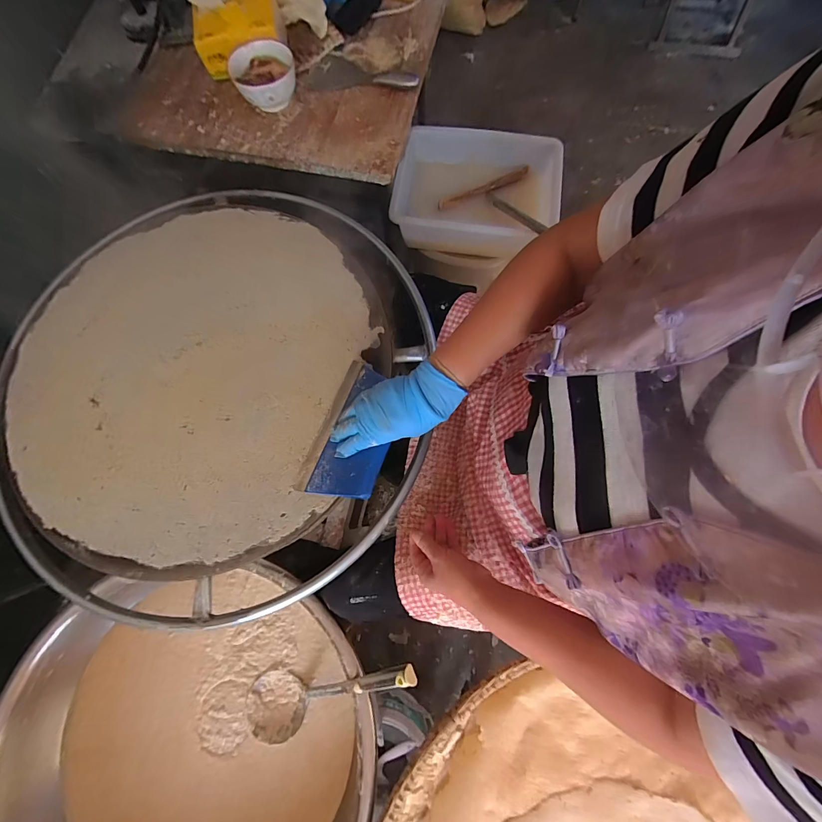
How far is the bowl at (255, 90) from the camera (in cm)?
68.9
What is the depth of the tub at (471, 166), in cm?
84.4
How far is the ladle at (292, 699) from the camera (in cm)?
58.2
